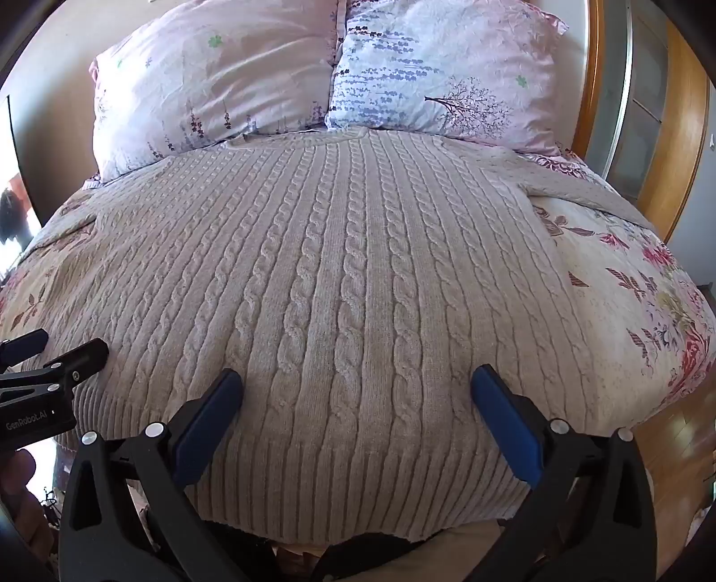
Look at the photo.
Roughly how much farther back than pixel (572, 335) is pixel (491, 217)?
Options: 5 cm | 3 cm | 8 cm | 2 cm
8 cm

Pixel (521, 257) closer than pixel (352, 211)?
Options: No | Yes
Yes

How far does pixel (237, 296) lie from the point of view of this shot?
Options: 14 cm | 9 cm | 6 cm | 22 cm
14 cm

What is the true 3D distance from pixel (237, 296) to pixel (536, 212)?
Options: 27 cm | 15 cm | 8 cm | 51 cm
27 cm

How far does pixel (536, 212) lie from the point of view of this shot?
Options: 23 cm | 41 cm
23 cm

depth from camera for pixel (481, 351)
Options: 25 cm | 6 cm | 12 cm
12 cm

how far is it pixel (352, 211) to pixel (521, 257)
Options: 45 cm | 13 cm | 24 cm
13 cm

